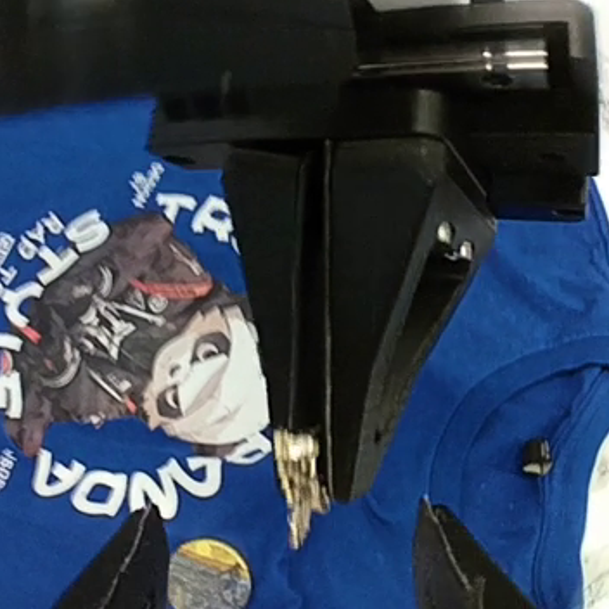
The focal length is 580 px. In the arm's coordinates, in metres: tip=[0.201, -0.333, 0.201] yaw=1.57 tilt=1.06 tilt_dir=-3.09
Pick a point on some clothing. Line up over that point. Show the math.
Clothing: at (21, 294)
Where the gripper would land: (331, 577)
Error right in the image ≈ -0.197 m
Error up in the image ≈ 0.171 m
Image right, in the arm's axes = (cos(yaw), sin(yaw)) = (cos(1.57), sin(1.57)) = (0.001, 1.000)
Image up, in the arm's axes = (-sin(yaw), cos(yaw)) = (-1.000, 0.001)
Move = error right · image right + error up · image up = -0.197 · (0.001, 1.000) + 0.171 · (-1.000, 0.001) = (-0.171, -0.197) m
Goal = tip + move = (0.201, -0.333) + (-0.171, -0.197) = (0.030, -0.530) m
Length of the move = √((-0.171)² + (-0.197)²) = 0.261 m
Lined up before moving (within 0.02 m)? 0.261 ≥ 0.02, so no
